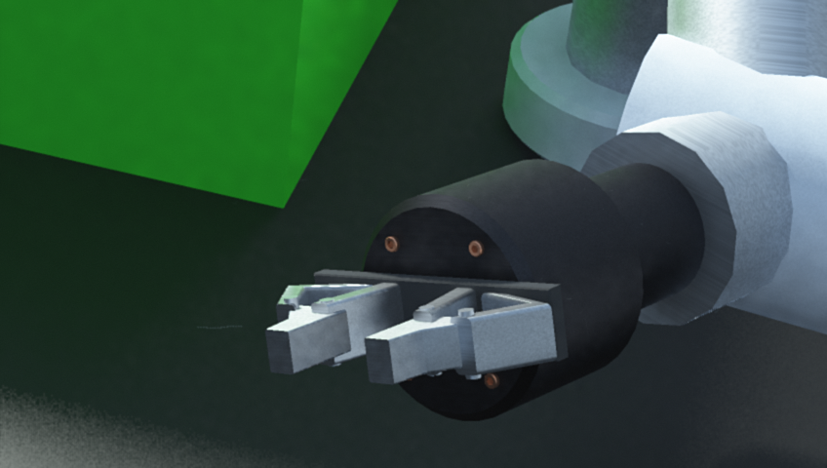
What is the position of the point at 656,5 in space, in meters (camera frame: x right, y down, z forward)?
(0.105, -0.098, 1.087)

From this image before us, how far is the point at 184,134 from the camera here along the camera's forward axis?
1.063 metres

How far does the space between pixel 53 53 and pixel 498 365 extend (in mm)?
379

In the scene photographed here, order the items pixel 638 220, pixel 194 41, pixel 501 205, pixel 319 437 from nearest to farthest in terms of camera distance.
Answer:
pixel 501 205, pixel 638 220, pixel 319 437, pixel 194 41

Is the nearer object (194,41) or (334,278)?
(334,278)

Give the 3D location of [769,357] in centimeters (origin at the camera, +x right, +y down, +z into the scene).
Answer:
(14.4, 5.0, 101.9)

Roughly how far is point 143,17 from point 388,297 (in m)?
0.292

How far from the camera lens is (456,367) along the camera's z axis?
74.3 cm

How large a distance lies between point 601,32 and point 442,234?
0.343m

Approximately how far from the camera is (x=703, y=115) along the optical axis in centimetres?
88.5

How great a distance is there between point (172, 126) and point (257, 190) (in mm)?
45

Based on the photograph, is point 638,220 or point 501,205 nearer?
point 501,205

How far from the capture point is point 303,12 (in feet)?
3.353

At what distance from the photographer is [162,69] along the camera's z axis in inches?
41.30

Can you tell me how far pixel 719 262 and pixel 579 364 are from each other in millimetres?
86

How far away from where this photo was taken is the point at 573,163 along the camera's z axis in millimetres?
1111

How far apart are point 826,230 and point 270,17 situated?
264 mm

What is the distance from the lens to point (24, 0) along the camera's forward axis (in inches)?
41.24

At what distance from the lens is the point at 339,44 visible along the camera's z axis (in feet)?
3.653

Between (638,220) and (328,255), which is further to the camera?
(328,255)

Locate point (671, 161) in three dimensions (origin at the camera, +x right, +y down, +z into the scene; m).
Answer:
(0.088, -0.025, 0.861)

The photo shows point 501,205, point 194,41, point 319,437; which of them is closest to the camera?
point 501,205

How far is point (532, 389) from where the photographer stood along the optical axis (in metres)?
0.782
